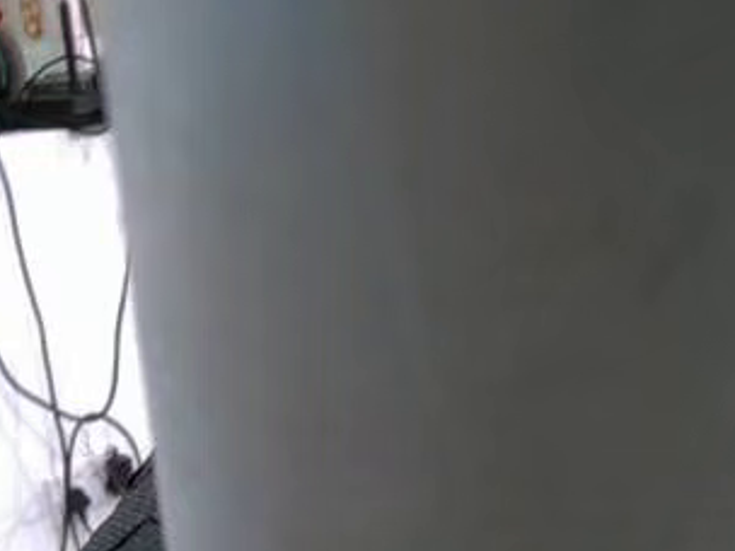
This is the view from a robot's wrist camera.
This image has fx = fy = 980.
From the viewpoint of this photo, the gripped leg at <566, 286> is 42 millimeters away.
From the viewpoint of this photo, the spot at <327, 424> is 47 millimeters away.
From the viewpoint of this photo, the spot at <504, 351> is 43 millimeters away.
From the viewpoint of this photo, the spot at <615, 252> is 41 millimeters away.
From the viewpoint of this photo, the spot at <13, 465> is 1313 millimeters away.
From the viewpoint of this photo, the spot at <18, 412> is 1315 millimeters away.
